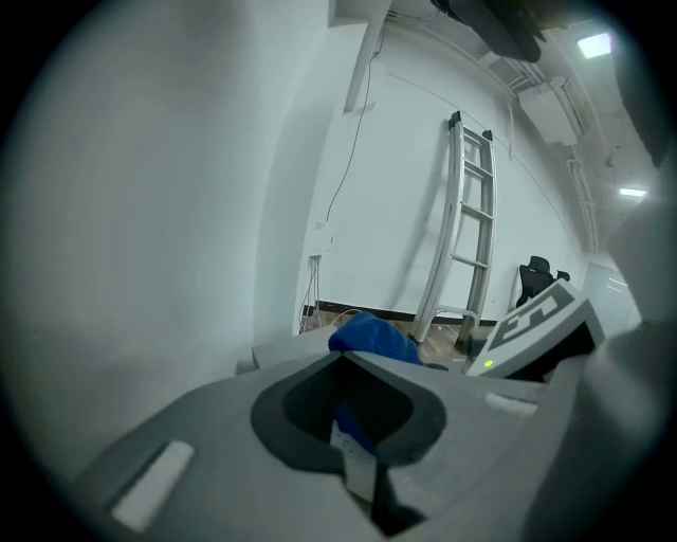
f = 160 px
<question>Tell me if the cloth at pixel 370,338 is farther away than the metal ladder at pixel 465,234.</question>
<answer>no</answer>
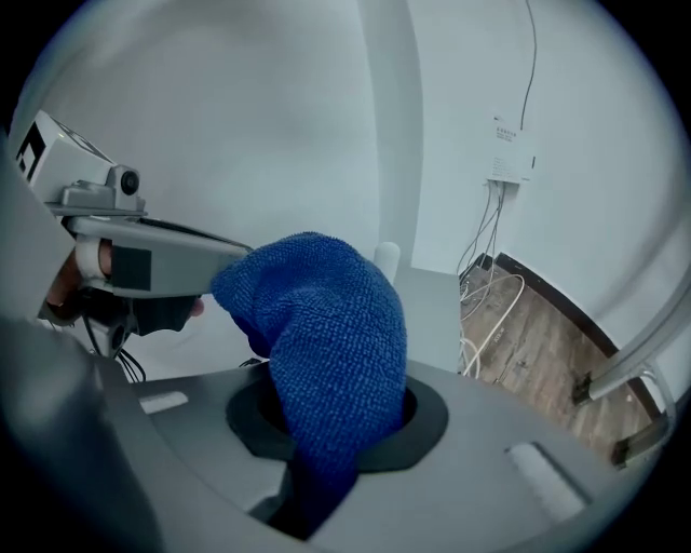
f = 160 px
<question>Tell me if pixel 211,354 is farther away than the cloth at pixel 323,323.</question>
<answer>yes</answer>
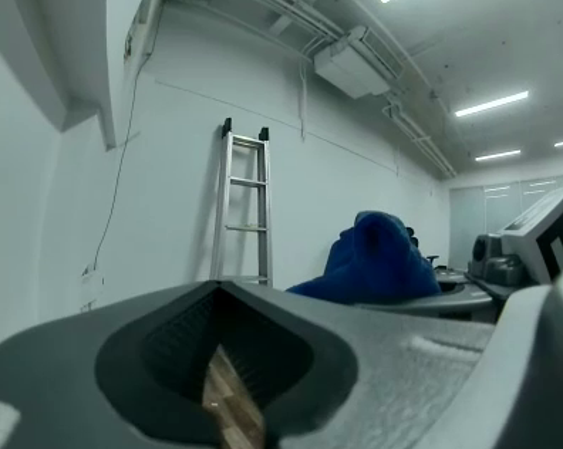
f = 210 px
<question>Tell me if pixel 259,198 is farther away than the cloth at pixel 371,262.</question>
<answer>yes</answer>
